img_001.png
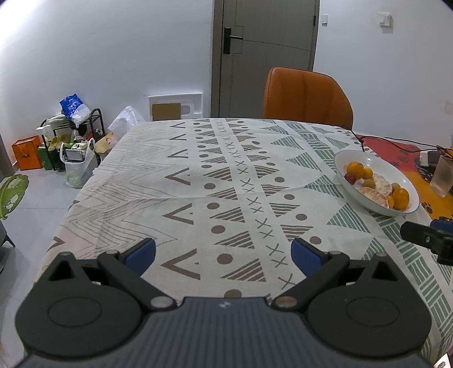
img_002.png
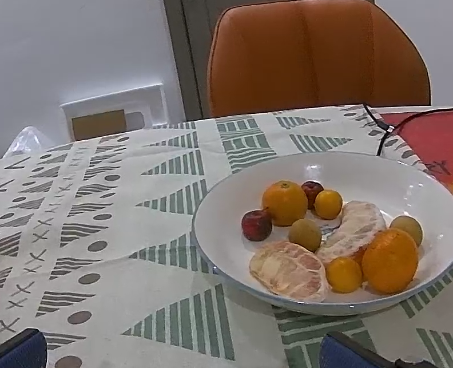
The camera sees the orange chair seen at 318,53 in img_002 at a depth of 34.5 inches.
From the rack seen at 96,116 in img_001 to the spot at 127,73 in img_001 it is 18.0 inches.
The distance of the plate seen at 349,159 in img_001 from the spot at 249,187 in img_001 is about 9.6 inches.
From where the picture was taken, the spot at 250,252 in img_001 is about 9.7 inches away.
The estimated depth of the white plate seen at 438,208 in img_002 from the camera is 12.0 inches.
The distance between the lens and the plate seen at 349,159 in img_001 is 15.9 inches.
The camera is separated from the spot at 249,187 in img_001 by 13.9 inches.
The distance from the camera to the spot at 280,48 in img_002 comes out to 33.6 inches.
